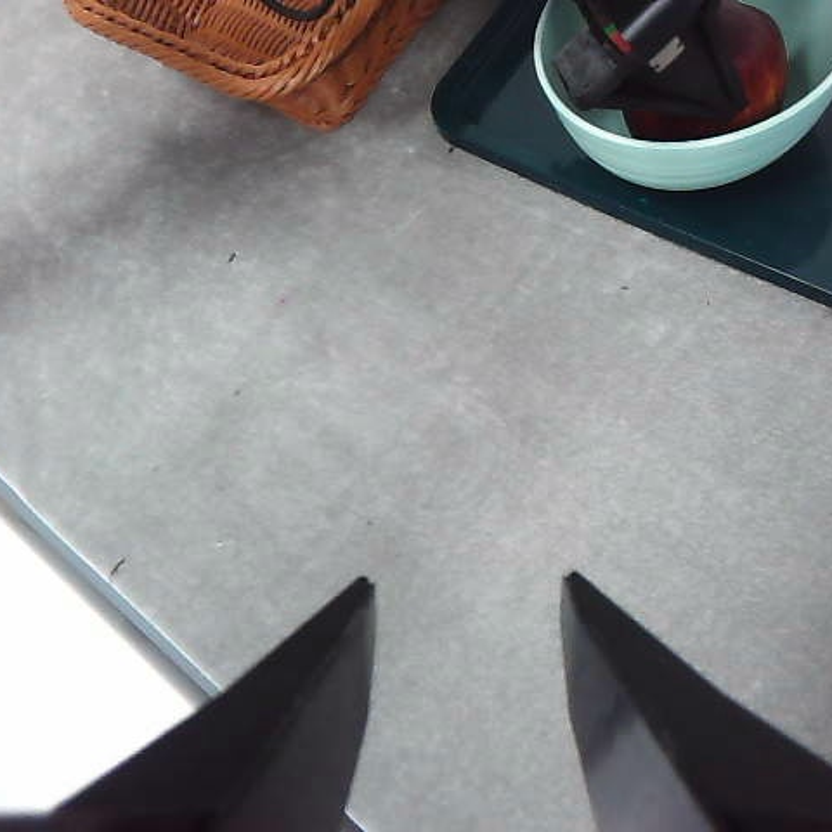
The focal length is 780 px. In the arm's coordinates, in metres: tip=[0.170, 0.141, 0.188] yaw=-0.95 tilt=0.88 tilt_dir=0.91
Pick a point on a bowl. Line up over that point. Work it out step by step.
Bowl: at (822, 30)
Going straight down, the gripper lands at: (620, 713)
Offset right in the image ≈ 0.102 m
Offset up in the image ≈ 0.237 m
Image right, in the arm's axes = (cos(yaw), sin(yaw)) = (cos(-0.95), sin(-0.95)) = (0.582, -0.813)
Image up, in the arm's axes = (-sin(yaw), cos(yaw)) = (0.813, 0.582)
Move = offset right · image right + offset up · image up = 0.102 · (0.582, -0.813) + 0.237 · (0.813, 0.582) = (0.252, 0.055) m
Goal = tip + move = (0.170, 0.141) + (0.252, 0.055) = (0.422, 0.196) m
Length of the move = √(0.252² + 0.055²) = 0.258 m
Lined up to begin with (within 0.02 m)? 0.258 ≥ 0.02, so no
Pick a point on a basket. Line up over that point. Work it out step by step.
Basket: at (318, 68)
Going straight down, the gripper lands at: (620, 713)
Offset right in the image ≈ -0.099 m
Offset up in the image ≈ 0.258 m
Image right, in the arm's axes = (cos(yaw), sin(yaw)) = (cos(-0.95), sin(-0.95)) = (0.582, -0.813)
Image up, in the arm's axes = (-sin(yaw), cos(yaw)) = (0.813, 0.582)
Move = offset right · image right + offset up · image up = -0.099 · (0.582, -0.813) + 0.258 · (0.813, 0.582) = (0.152, 0.231) m
Goal = tip + move = (0.170, 0.141) + (0.152, 0.231) = (0.322, 0.372) m
Length of the move = √(0.152² + 0.231²) = 0.277 m
Lined up to begin with (within 0.02 m)? 0.277 ≥ 0.02, so no
